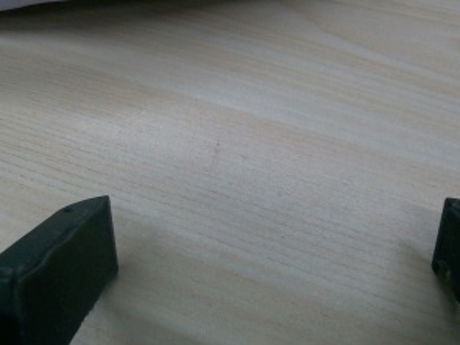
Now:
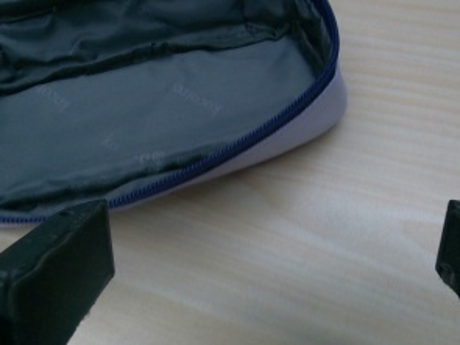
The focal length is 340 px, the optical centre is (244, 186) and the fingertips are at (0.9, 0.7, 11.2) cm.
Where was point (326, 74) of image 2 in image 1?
out of view
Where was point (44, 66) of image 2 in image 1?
out of view
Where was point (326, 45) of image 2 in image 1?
out of view
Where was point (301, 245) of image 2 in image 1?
[347, 54]
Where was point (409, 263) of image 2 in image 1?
out of view
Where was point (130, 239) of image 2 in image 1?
[145, 44]
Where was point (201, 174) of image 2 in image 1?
out of view
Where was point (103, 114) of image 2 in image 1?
out of view
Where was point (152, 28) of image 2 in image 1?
out of view
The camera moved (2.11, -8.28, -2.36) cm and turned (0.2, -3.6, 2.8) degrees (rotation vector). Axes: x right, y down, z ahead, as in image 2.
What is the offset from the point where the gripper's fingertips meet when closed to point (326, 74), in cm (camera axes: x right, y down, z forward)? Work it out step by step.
In image 1: out of view, so can't triangulate
Depth by eye ≈ 15.0 cm
Right of the camera = (x - centre x) * depth / focal length = (326 - 244) * 15.0 / 340 = 3.6 cm
Down from the camera = (y - centre y) * depth / focal length = (74 - 186) * 15.0 / 340 = -4.9 cm
From the fingertips = (right, down, depth) - fingertips = (3.6, -4.9, 15.0) - (0.9, 0.7, 11.2) = (2.7, -5.6, 3.8) cm
Between the fingers? no
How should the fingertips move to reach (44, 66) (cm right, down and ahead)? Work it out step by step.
In image 1: out of view, so can't triangulate
Depth by eye ≈ 21.5 cm
Right of the camera ≈ -12.8 cm
Down from the camera ≈ -7.7 cm
From the fingertips = (right, down, depth) - fingertips = (-12.8, -7.7, 21.5) - (0.9, 0.7, 11.2) = (-13.7, -8.4, 10.3) cm
Between the fingers? no
